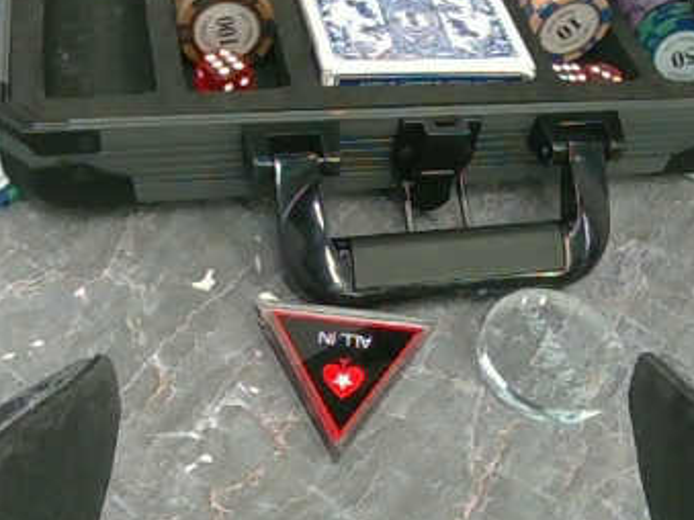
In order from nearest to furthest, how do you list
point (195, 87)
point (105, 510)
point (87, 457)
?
point (87, 457) → point (105, 510) → point (195, 87)

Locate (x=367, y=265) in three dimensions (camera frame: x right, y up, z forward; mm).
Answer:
(8, -2, 334)

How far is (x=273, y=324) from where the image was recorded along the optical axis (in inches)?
12.95

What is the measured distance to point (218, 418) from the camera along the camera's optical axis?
307 millimetres

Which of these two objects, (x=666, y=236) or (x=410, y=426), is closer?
(x=410, y=426)

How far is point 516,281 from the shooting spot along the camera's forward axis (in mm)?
349

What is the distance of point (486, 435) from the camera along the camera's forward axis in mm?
317

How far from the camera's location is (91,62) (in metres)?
0.375

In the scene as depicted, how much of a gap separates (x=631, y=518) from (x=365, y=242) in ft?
0.453

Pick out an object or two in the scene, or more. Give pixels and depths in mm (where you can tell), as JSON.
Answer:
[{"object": "red triangular marker", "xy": [342, 361], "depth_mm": 321}, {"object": "clear round disc", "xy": [551, 355]}, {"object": "case handle", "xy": [437, 236], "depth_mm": 345}]

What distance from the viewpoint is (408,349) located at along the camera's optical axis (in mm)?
329

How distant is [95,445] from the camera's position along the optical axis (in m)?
0.138

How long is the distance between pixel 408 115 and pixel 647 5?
14.4cm

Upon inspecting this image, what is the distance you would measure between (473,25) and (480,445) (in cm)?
17.8

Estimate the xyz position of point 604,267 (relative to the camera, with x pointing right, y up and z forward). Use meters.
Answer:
(0.112, -0.003, 0.380)

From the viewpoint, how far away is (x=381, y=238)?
0.340 m

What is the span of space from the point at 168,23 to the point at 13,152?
83 millimetres

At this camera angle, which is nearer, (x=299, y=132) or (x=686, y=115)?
(x=299, y=132)
